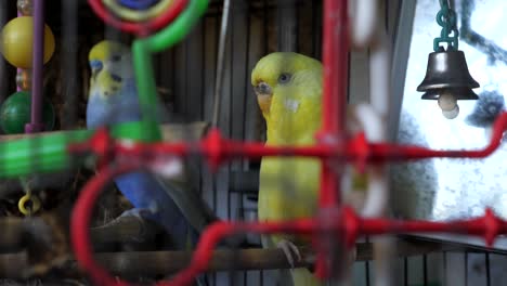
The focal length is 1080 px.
Comparing how far the metal bell at (447,77) and the spot at (358,20) are from the camera, the farther is the metal bell at (447,77).
From the look of it, the spot at (159,40) is 35.4 centimeters from the camera.
The metal bell at (447,77) and the spot at (359,77) are 14.4 centimeters apart.
Between the spot at (359,77) and the spot at (81,215), the one closer to the camera is the spot at (81,215).
